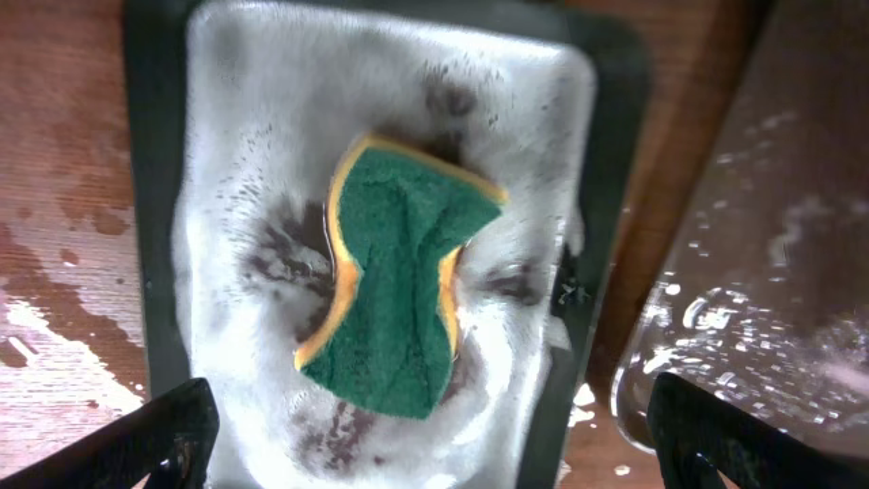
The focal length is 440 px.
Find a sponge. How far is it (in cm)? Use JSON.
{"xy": [395, 277], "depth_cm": 19.0}
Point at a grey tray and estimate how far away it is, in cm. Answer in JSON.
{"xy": [156, 204], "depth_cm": 19.2}
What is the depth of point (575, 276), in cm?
22.1
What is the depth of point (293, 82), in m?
0.188
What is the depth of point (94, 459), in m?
0.063
